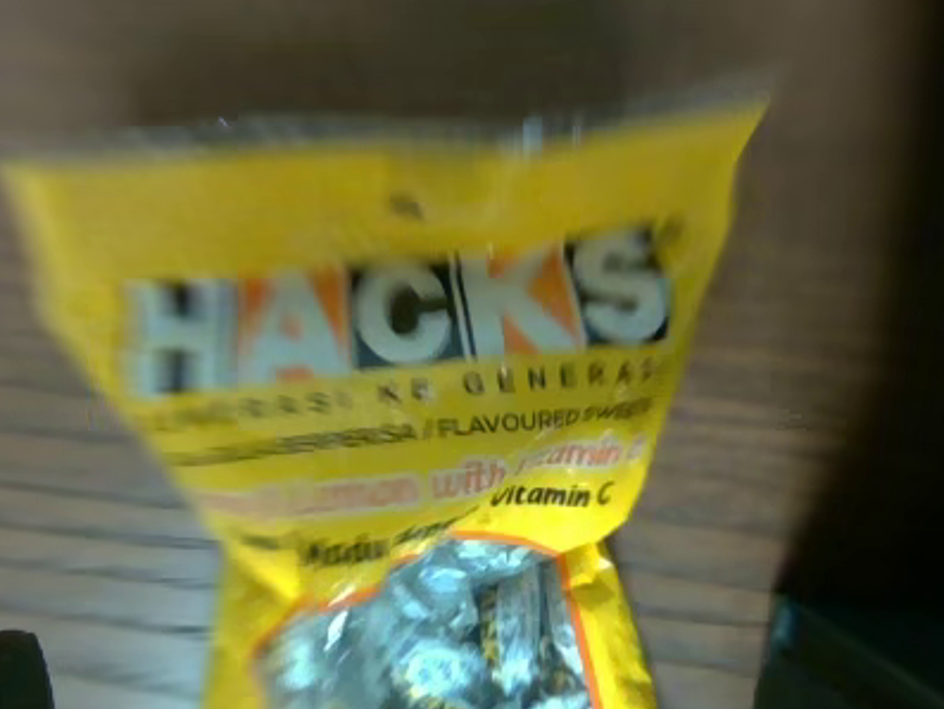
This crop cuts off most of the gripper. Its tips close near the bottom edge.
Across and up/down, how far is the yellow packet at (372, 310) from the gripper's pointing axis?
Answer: 0.3 cm to the left and 3.1 cm up
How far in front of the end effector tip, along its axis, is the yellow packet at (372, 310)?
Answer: around 4.6 cm
